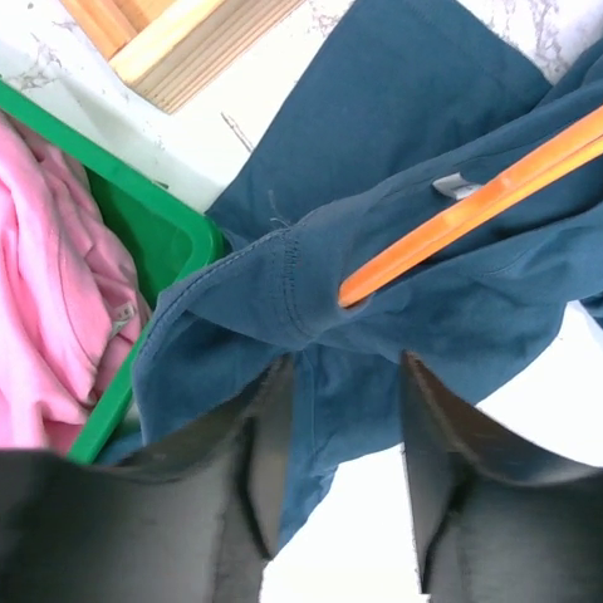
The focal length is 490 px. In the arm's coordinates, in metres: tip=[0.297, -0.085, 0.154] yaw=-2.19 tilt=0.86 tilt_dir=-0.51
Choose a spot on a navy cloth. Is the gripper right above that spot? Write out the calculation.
Navy cloth: pixel (413, 97)
Going straight down, the gripper lands at: (368, 338)
Offset right in the picture ≈ 0.021 m
Offset up in the picture ≈ 0.132 m
Picture right, in the arm's axes = (cos(yaw), sin(yaw)) = (cos(-2.19), sin(-2.19)) = (-0.580, -0.814)
Picture up, in the arm's axes = (-sin(yaw), cos(yaw)) = (0.814, -0.580)
Move = offset right × picture right + offset up × picture up = 0.021 × (-0.580, -0.814) + 0.132 × (0.814, -0.580) = (0.095, -0.094) m
Goal = tip + move = (0.297, -0.085) + (0.095, -0.094) = (0.392, -0.179) m
Length of the move = √(0.095² + (-0.094)²) = 0.134 m
Lined up (within 0.02 m)? 0.134 ≥ 0.02, so no
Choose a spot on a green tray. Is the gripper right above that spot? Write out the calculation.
Green tray: pixel (171, 241)
Going straight down, the gripper lands at: (368, 338)
Offset right in the picture ≈ -0.124 m
Offset up in the picture ≈ 0.052 m
Picture right, in the arm's axes = (cos(yaw), sin(yaw)) = (cos(-2.19), sin(-2.19)) = (-0.580, -0.814)
Picture up, in the arm's axes = (-sin(yaw), cos(yaw)) = (0.814, -0.580)
Move = offset right × picture right + offset up × picture up = -0.124 × (-0.580, -0.814) + 0.052 × (0.814, -0.580) = (0.114, 0.071) m
Goal = tip + move = (0.297, -0.085) + (0.114, 0.071) = (0.411, -0.014) m
Length of the move = √(0.114² + 0.071²) = 0.134 m
Lined up (within 0.02 m)? 0.134 ≥ 0.02, so no
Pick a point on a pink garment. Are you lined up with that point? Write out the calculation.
Pink garment: pixel (39, 279)
Going straight down, the gripper lands at: (368, 338)
Offset right in the picture ≈ -0.160 m
Offset up in the picture ≈ 0.028 m
Picture right, in the arm's axes = (cos(yaw), sin(yaw)) = (cos(-2.19), sin(-2.19)) = (-0.580, -0.814)
Picture up, in the arm's axes = (-sin(yaw), cos(yaw)) = (0.814, -0.580)
Move = offset right × picture right + offset up × picture up = -0.160 × (-0.580, -0.814) + 0.028 × (0.814, -0.580) = (0.116, 0.114) m
Goal = tip + move = (0.297, -0.085) + (0.116, 0.114) = (0.413, 0.029) m
Length of the move = √(0.116² + 0.114²) = 0.163 m
Lined up (within 0.02 m)? 0.163 ≥ 0.02, so no
